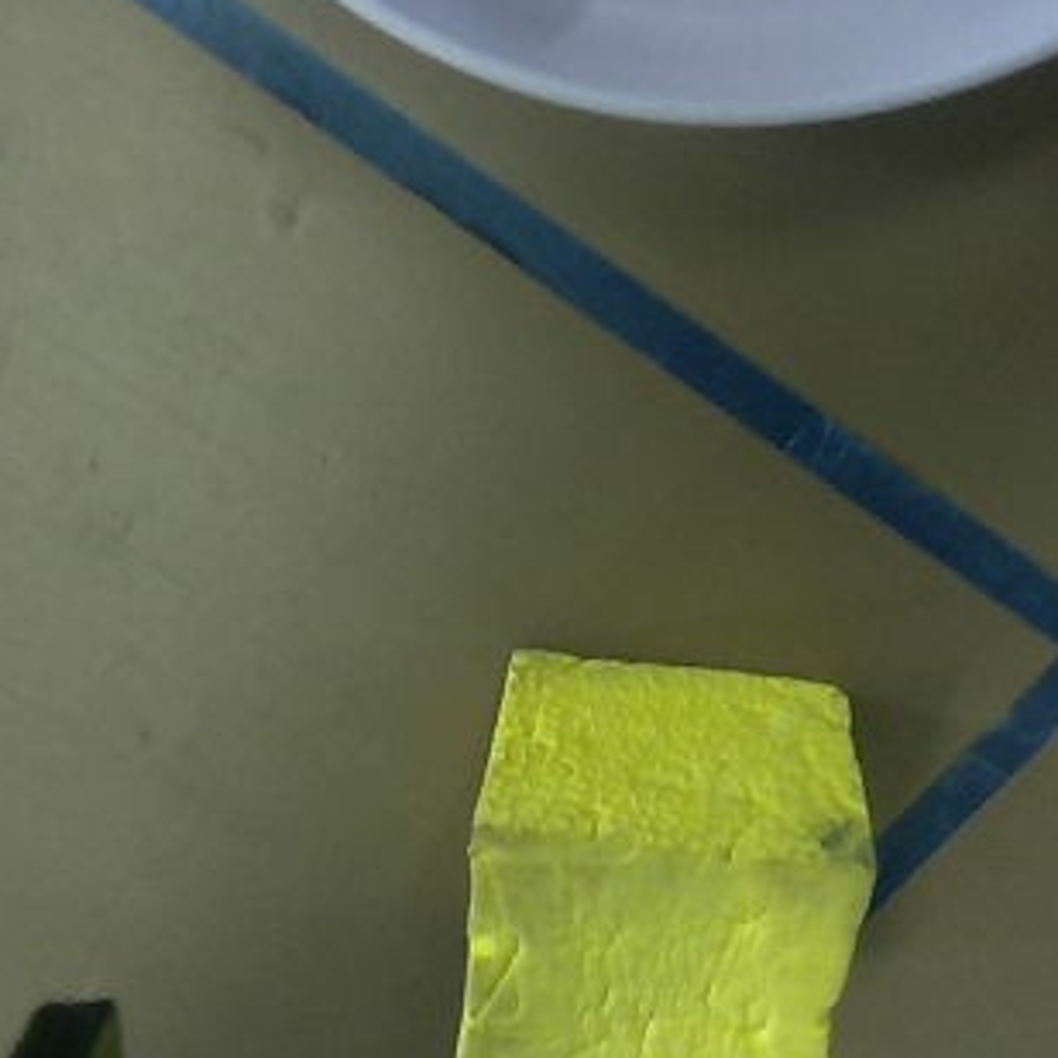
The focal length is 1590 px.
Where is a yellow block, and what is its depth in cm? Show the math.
Location: (674, 860)
Edge pixels: (470, 891), (851, 948)
Size in pixels = sqrt((851 - 470)^2 + (948 - 891)^2) = 385 px
Actual size ≈ 5.6 cm
Distance from the camera = focal length * actual size / size in pixels = 1590 * 5.6 / 385 = 23.1 cm
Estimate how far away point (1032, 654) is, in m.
0.28
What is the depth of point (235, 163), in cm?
26.2
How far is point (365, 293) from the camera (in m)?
0.27
